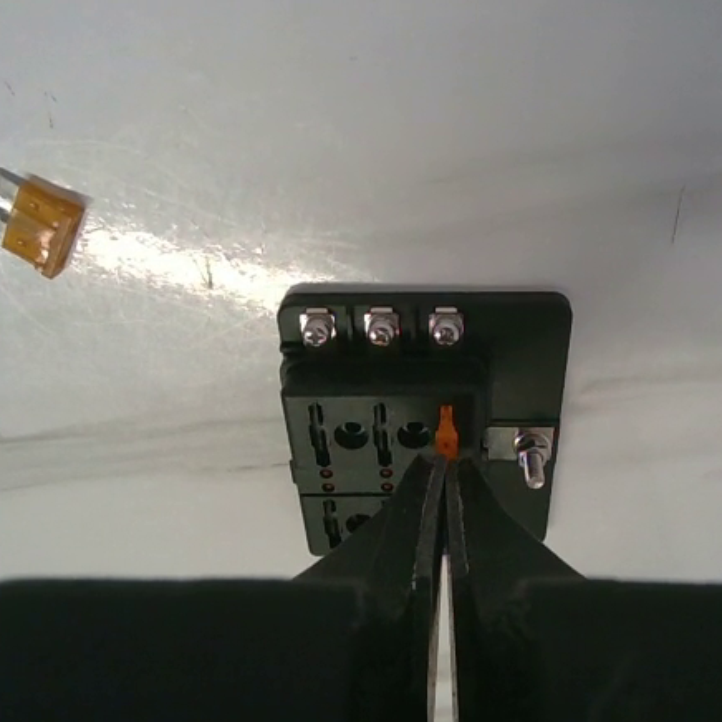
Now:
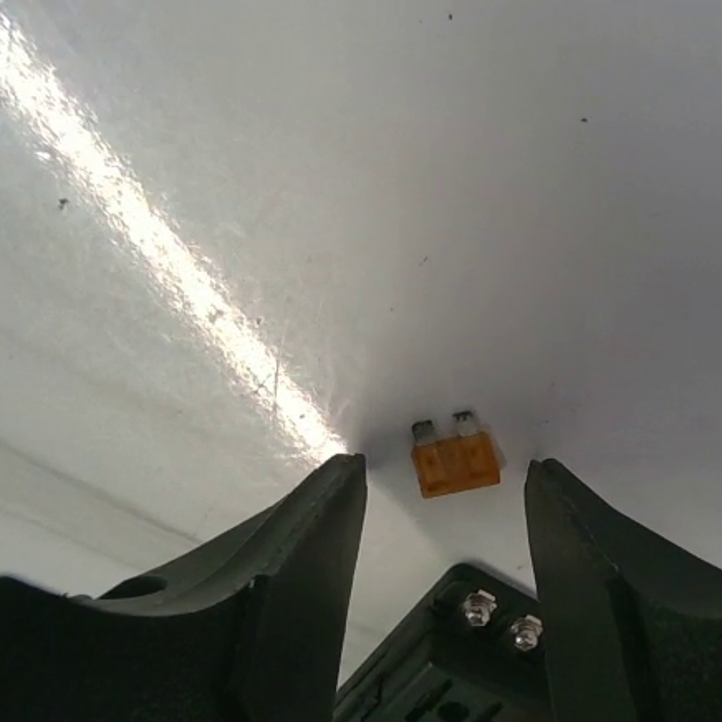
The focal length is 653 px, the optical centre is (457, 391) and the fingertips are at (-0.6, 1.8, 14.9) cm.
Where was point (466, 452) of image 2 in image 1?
[32, 212]
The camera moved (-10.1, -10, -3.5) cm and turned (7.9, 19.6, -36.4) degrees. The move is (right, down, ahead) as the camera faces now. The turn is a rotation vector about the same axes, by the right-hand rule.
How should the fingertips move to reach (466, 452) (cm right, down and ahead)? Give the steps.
Same point in image 1: (32, 212)
Lens distortion: small
Corrected for the turn = (32, 212) rotated by (-7.9, -19.6, 36.4) degrees = (-91, -77)
Shift in x = -91 - 466 = -557 px
Pixels from centre = -91 - 457 = -548 px
Depth = (focal length * move right - pixels from centre * move ahead) / shift = (653 * (-10.1) - (-548) * (-3.5)) / (-557) = (-6595.3 - 1918) / (-557) = -8513.3 / (-557) = 15.3 cm
Right of the camera = (x - centre x) * depth / focal length = (466 - 457) * 15.3 / 653 = 0.2 cm
Down from the camera = (y - centre y) * depth / focal length = (452 - 391) * 15.3 / 653 = 1.4 cm
Offset = (right, down, depth) - fingertips = (0.2, 1.4, 15.3) - (-0.6, 1.8, 14.9) = (0.8, -0.4, 0.4) cm
Between the fingers? maybe
